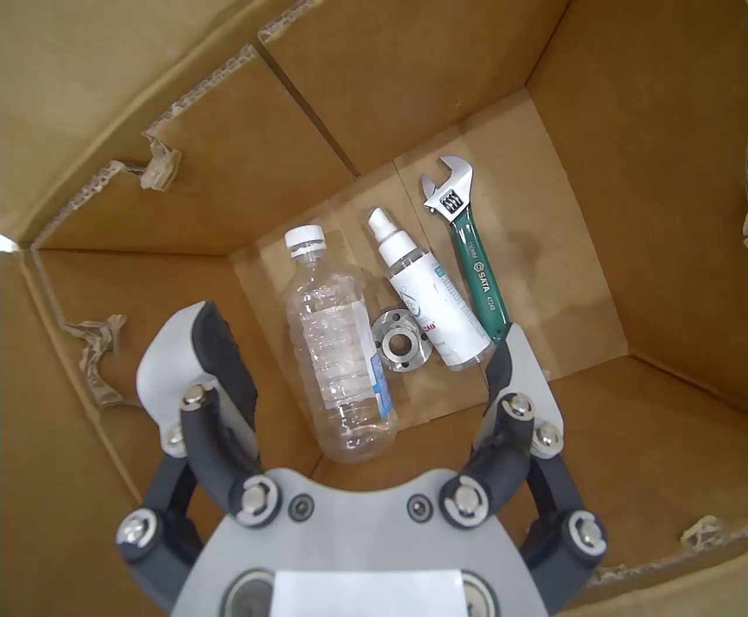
What's the minimum gripper opening that fits around the bottle located at <416, 277> in cm?
Answer:
3.8 centimetres
what is distance of the bottle located at <416, 277> to the camera
In cm, please.
Answer:
20.3 centimetres
How far off is the green-handled wrench located at <450, 200> from whoever took this picture in cm?
Answer:
21.3 centimetres
How long is the bottle located at <416, 277> in cm?
Answer:
14.0 centimetres
